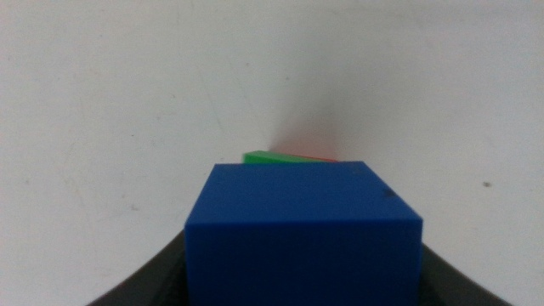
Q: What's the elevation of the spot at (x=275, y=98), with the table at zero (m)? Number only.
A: 0.000
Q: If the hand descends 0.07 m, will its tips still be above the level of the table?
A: Yes
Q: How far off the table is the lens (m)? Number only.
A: 0.268
